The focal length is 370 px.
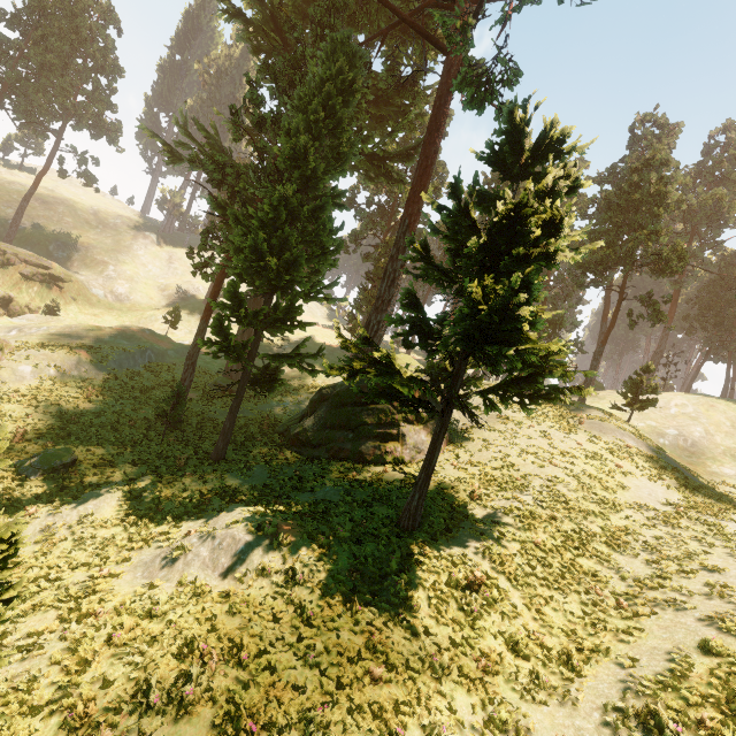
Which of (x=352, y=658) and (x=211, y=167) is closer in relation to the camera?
(x=352, y=658)

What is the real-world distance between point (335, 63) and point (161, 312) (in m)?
45.6

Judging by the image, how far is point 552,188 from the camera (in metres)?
11.5

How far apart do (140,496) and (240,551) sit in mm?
7787

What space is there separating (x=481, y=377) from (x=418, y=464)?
741 cm

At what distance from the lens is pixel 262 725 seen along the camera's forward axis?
698cm

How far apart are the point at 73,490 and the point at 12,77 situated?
2361 inches

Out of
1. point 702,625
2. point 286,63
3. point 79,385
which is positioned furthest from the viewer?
point 79,385

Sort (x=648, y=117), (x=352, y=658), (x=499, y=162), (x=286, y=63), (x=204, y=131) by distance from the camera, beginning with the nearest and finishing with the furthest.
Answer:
(x=352, y=658)
(x=499, y=162)
(x=286, y=63)
(x=204, y=131)
(x=648, y=117)

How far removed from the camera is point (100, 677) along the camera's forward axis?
25.6 feet

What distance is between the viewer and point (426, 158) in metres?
23.0

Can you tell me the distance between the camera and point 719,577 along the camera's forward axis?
40.0 ft

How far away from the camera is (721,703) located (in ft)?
25.2

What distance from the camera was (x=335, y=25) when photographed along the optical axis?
24.2m

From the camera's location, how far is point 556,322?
46.2 metres

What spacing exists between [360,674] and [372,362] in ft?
27.1

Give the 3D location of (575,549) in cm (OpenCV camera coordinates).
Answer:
(820, 716, 1454)

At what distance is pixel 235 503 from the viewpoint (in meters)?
16.1

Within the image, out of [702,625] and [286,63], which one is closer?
[702,625]

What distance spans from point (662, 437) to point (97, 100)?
80.7 m

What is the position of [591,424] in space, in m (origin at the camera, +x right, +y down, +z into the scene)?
(15.36, 3.91, 25.27)

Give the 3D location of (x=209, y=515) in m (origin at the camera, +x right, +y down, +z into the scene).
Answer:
(-6.58, 6.15, 15.30)

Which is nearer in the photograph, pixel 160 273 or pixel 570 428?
pixel 570 428
